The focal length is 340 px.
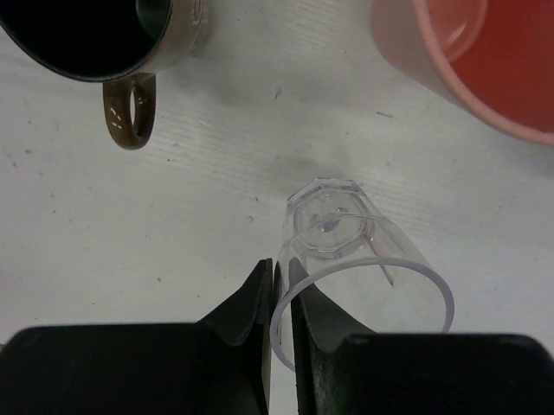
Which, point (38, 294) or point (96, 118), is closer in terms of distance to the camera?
point (96, 118)

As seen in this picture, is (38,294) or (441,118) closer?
(441,118)

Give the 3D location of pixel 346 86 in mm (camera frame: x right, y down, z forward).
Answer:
(35, -71, 190)

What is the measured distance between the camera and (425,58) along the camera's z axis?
0.073 metres

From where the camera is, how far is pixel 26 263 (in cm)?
25.7

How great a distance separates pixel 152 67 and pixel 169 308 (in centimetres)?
19.4

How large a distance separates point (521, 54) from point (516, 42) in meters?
0.014

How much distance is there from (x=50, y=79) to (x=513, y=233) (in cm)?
30.5

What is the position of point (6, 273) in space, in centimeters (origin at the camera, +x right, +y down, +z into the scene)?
(-21.7, 4.8, 26.3)

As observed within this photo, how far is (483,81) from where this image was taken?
5.41 inches

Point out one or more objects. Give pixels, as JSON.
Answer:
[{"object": "glass", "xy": [342, 229]}]

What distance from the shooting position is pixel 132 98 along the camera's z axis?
5.76 inches

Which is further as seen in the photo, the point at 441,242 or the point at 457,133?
the point at 441,242

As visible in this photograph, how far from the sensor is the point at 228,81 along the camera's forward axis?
194 millimetres

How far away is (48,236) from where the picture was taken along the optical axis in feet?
0.808

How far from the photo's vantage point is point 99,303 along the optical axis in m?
0.269

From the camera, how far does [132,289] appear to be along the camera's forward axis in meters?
0.261
